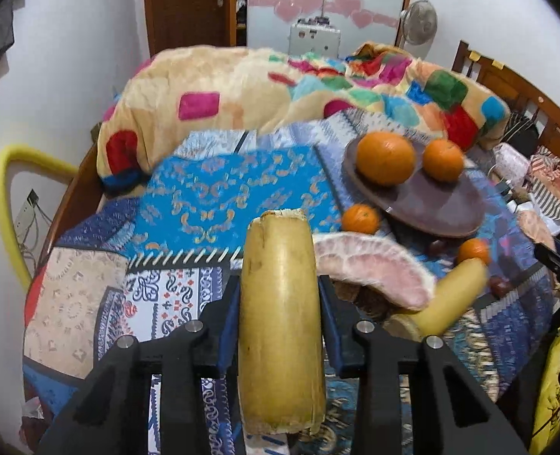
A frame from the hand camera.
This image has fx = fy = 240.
How far away does the spot at pixel (258, 312) sit from the point where this was shot? 9.6 centimetres
Which of the spot at pixel (235, 159) and the spot at pixel (297, 63) is the camera farther from? the spot at pixel (297, 63)
Estimate the true distance between the spot at pixel (379, 165) and the spot at pixel (235, 159). 16.2 centimetres
Distance from camera to the spot at pixel (379, 165): does it exceed 10 centimetres? yes
